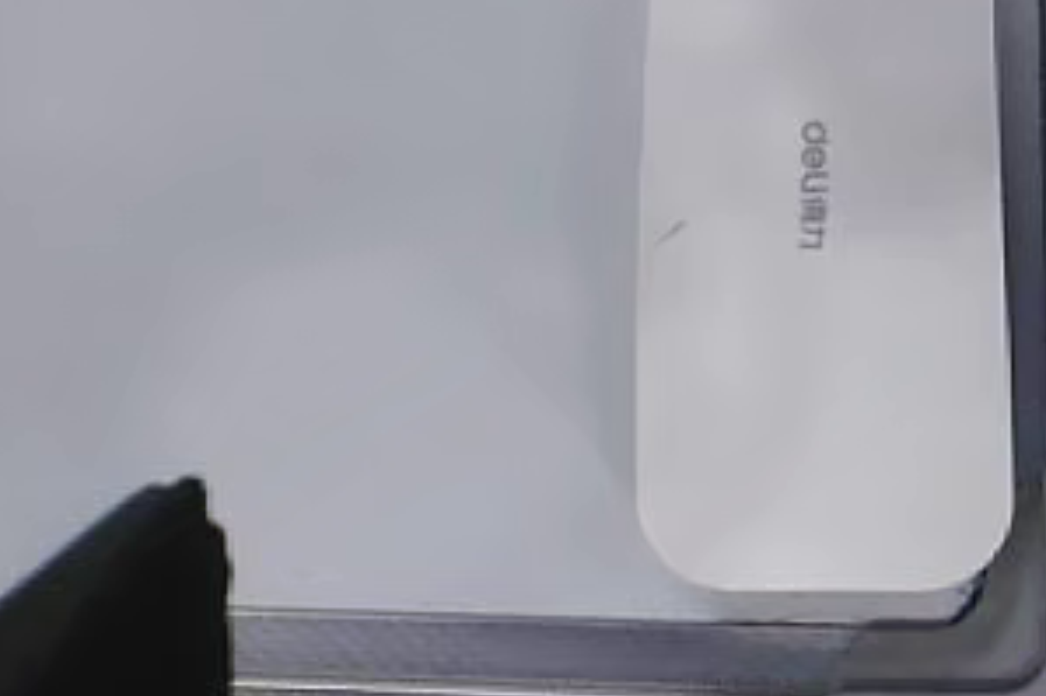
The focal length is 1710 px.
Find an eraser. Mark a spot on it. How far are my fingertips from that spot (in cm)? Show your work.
Where the fingertips would meet: at (701, 583), depth ≈ 12.1 cm
Eraser: at (830, 222), depth ≈ 31.6 cm
Forward = object depth − fingertip depth = 31.6 − 12.1 = 19.5 cm
Right of the fingertips ≈ 2.2 cm
Down from the fingertips ≈ -2.6 cm
Distance = √(forward² + right² + down²) = √(19.5² + 2.2² + (-2.6)²) = 19.8 cm
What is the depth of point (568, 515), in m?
0.307
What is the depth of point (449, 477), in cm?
31.4
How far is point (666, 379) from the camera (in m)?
0.311
